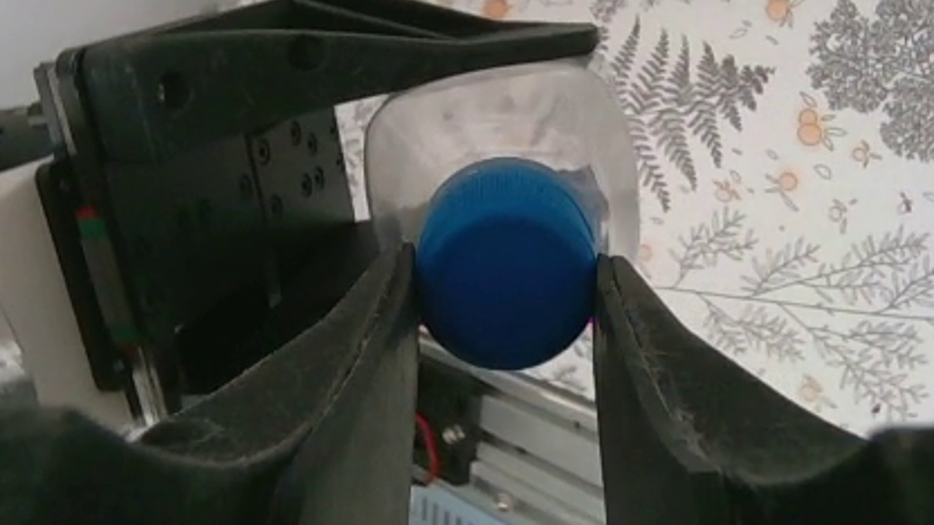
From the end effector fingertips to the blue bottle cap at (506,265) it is 1.5 cm.
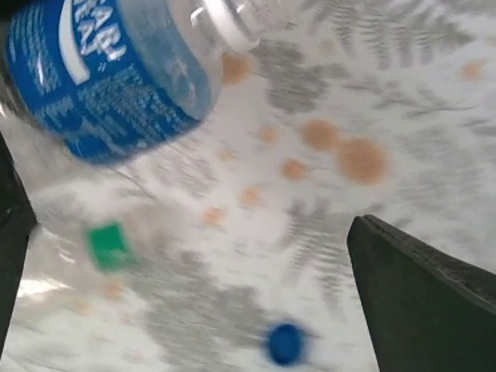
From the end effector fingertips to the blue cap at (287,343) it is 26.9 cm.
